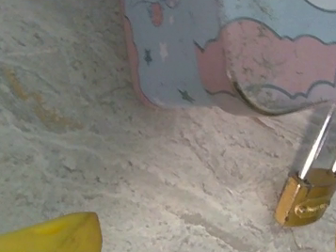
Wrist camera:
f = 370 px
what depth is the spot at 221,84 at

9.1cm

what depth is the spot at 306,105 at

9.7cm

what depth is the small brass padlock at 309,195 at

17.2cm

what depth is the spot at 239,37 at

8.7cm

what depth is the spot at 239,89 at

8.8cm

what depth is the spot at 1,65 at

13.2cm

Estimate the camera's range to the spot at 3,37.

13.2cm

